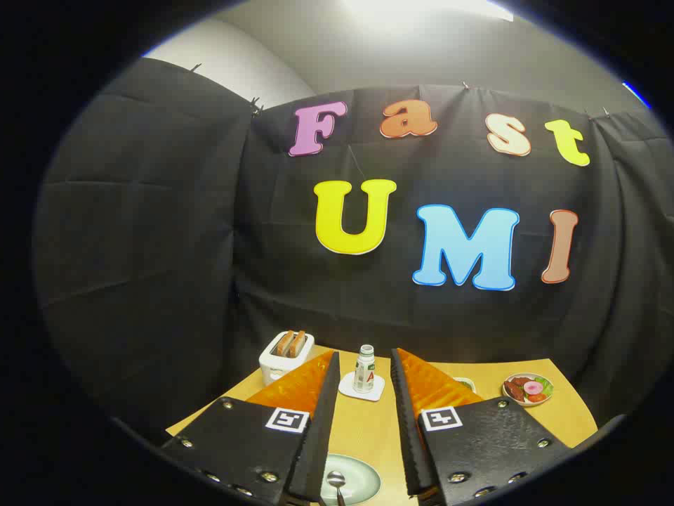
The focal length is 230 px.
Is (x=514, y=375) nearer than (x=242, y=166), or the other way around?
(x=514, y=375)

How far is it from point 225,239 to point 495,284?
1046 mm

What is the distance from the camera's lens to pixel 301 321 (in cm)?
86.8

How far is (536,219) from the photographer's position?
0.546 meters

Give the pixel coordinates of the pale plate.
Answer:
[363,474]

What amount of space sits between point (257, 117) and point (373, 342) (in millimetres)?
1309

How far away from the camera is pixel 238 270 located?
3.202 ft

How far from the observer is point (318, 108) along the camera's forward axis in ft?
2.689

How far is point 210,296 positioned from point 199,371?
0.373 m

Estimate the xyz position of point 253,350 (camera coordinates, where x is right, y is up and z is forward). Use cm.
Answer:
(-41.3, -51.6, 95.2)

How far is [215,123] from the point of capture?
2.385 feet

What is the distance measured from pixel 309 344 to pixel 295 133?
92.8 cm

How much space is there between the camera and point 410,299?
718 mm

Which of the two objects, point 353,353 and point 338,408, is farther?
point 353,353

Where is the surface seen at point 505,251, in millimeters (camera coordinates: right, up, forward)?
(535, 13, 597)

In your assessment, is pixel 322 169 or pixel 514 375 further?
pixel 322 169

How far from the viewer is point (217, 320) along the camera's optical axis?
840mm

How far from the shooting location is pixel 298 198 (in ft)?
2.826
